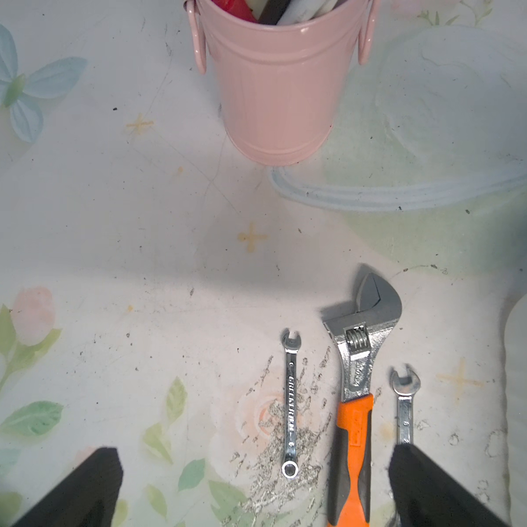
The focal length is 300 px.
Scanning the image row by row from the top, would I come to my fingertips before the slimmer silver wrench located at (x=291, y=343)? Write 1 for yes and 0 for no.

0

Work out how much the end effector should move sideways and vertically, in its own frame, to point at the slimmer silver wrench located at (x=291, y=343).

right 2.9 cm, down 5.5 cm

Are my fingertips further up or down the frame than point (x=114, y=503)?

up

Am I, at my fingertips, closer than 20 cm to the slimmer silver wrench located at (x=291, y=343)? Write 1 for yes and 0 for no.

1

